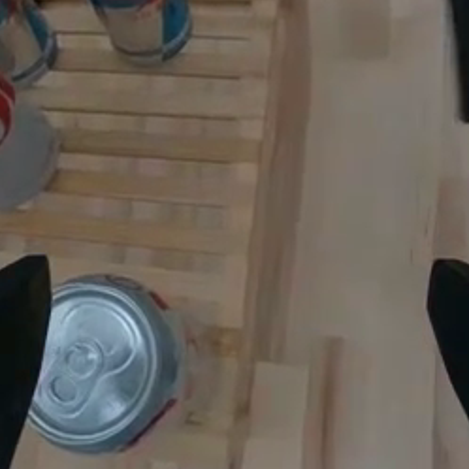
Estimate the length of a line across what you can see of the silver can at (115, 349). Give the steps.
True size ≈ 5.9 cm
Opposite edges: (95, 452), (130, 280)
Apparent size = √((130 - 95)² + (452 - 280)²) = 176 px
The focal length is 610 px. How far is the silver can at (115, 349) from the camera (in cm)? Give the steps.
Depth = focal length · true size / apparent size = 610 · 5.9 / 176 = 20.4 cm
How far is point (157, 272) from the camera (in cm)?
33.9
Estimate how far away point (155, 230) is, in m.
0.35
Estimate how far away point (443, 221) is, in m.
0.49
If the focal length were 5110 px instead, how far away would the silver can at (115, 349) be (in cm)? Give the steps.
Depth = focal length · true size / apparent size = 5110 · 5.9 / 176 = 171.3 cm
